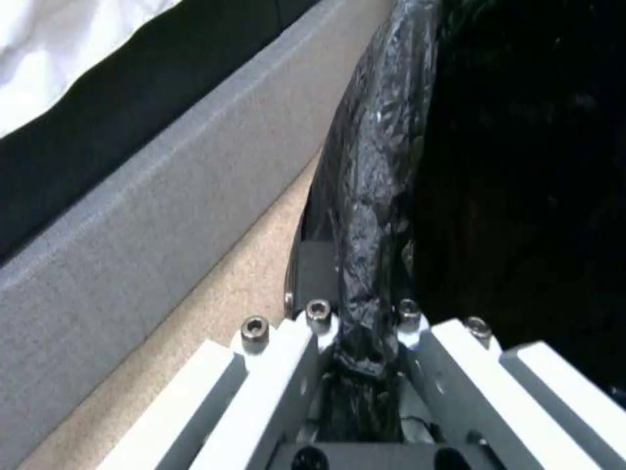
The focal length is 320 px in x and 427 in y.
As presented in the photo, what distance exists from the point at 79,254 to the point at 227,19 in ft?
0.95

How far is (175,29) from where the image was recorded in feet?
1.24

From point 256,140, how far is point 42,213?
27.7 cm

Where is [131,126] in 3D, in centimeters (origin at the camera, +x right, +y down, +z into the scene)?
(-21.2, -9.5, 37.0)

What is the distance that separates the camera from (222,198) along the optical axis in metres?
0.48

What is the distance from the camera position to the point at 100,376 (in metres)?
0.42

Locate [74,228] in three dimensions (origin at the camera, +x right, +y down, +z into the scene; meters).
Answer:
(-0.256, -0.005, 0.338)

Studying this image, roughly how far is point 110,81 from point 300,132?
31.7 centimetres

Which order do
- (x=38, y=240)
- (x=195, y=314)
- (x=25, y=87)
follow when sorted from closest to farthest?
(x=25, y=87) < (x=38, y=240) < (x=195, y=314)

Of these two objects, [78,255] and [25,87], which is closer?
[25,87]

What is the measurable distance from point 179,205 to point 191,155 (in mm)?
53

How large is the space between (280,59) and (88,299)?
366 mm

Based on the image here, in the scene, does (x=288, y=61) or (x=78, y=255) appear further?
(x=288, y=61)

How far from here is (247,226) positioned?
1.759 feet

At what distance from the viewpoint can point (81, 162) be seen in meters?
0.34

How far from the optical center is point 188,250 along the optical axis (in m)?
0.46

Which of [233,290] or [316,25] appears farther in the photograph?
[316,25]

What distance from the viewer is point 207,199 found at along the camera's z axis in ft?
1.50

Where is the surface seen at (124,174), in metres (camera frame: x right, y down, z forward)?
(-0.221, -0.053, 0.371)

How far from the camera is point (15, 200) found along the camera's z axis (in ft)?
0.98

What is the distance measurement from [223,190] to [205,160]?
0.05 metres

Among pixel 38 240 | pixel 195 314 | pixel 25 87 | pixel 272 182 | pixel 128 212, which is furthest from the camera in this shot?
pixel 272 182

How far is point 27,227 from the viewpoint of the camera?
31.5cm
